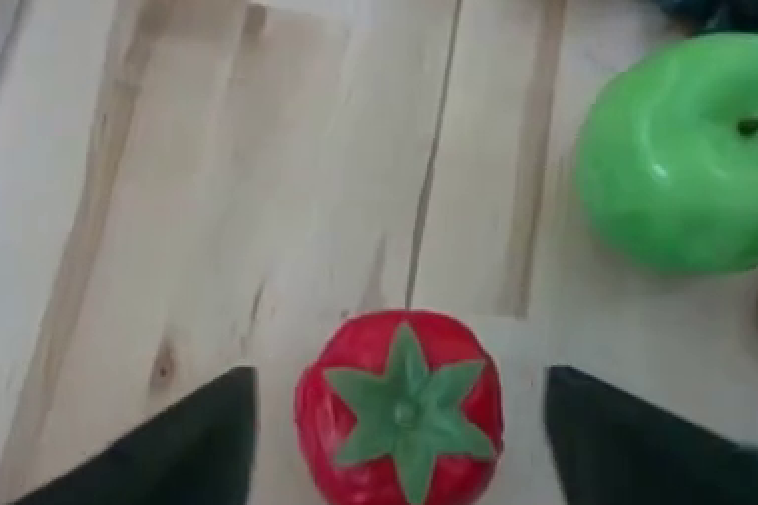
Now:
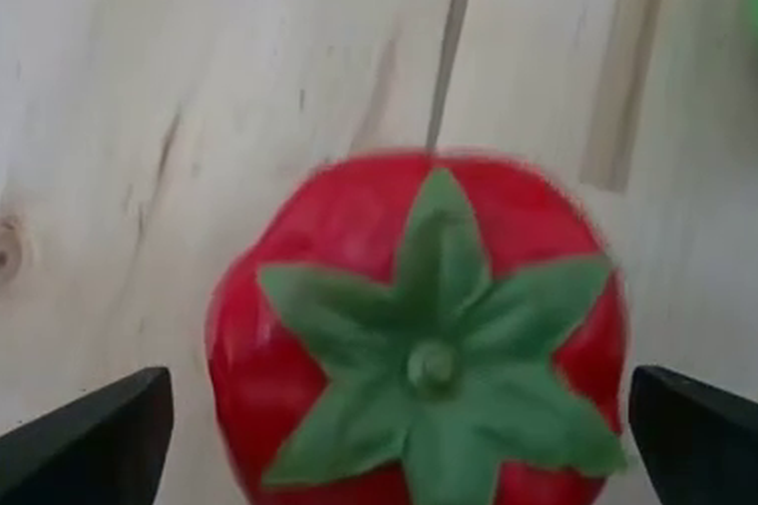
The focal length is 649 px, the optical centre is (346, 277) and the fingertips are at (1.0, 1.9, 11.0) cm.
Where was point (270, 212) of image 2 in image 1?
[323, 341]
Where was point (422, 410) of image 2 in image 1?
[400, 433]
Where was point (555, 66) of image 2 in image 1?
[480, 248]
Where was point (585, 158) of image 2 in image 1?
[501, 301]
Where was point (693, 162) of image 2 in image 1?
[565, 299]
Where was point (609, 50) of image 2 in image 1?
[511, 237]
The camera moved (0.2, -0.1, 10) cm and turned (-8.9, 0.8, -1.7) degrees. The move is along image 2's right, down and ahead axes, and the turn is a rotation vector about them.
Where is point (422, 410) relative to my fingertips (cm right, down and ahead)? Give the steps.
In image 1: (400, 433)
Lens distortion: small
Without the rotation = (400, 433) rotated by (8.9, -0.8, 1.7) degrees = (387, 331)
Disparity in y = 331 - 410 = -79 px
Pixels from centre = 331 - 277 = 54 px
Depth = (focal length · move down - pixels from centre · move ahead) / disparity = (649 · (-0.1) - 54 · 10) / (-79) = (-64.9 - 540) / (-79) = -604.9 / (-79) = 7.7 cm
Right of the camera = (x - centre x) · depth / focal length = (422 - 346) · 7.7 / 649 = 0.9 cm
Down from the camera = (y - centre y) · depth / focal length = (410 - 277) · 7.7 / 649 = 1.6 cm
From the fingertips = (right, down, depth) - fingertips = (0.9, 1.6, 7.7) - (1.0, 1.9, 11.0) = (-0.1, -0.3, -3.3) cm
Between the fingers? maybe
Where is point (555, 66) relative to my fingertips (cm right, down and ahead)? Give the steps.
In image 1: (480, 248)
Lens distortion: small
Without the rotation = (480, 248) rotated by (8.9, -0.8, 1.7) degrees = (475, 150)
Disparity in y = 150 - 66 = 84 px
Pixels from centre = 150 - 277 = -127 px
Depth = (focal length · move down - pixels from centre · move ahead) / disparity = (649 · (-0.1) - (-127) · 10) / 84 = (-64.9 - (-1270)) / 84 = 1205.1 / 84 = 14.3 cm
Right of the camera = (x - centre x) · depth / focal length = (555 - 346) · 14.3 / 649 = 4.6 cm
Down from the camera = (y - centre y) · depth / focal length = (66 - 277) · 14.3 / 649 = -4.6 cm
From the fingertips = (right, down, depth) - fingertips = (4.6, -4.6, 14.3) - (1.0, 1.9, 11.0) = (3.6, -6.5, 3.3) cm
Between the fingers? no
